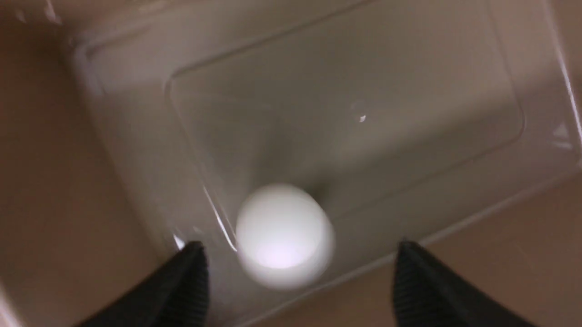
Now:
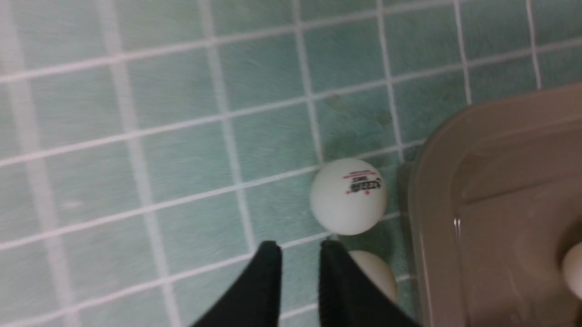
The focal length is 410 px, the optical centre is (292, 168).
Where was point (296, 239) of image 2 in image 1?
out of view
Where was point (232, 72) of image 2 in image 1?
out of view
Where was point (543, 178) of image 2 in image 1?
[269, 30]
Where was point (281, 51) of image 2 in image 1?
out of view
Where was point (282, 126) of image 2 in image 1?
out of view
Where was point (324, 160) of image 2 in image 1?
out of view
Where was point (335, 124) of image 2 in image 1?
out of view
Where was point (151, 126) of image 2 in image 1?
out of view
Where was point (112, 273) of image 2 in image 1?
out of view
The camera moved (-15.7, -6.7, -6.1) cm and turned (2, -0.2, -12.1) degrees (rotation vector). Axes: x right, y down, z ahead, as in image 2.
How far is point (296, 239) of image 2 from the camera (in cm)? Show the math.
In image 1: out of view, so can't triangulate
Depth ≈ 24.1 cm
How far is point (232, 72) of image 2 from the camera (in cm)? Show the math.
In image 1: out of view, so can't triangulate
Depth ≈ 23.1 cm
